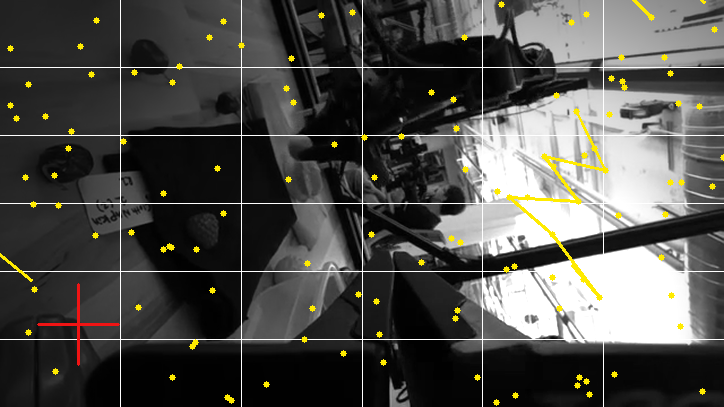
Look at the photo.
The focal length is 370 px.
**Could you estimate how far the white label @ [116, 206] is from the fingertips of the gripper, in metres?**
0.201

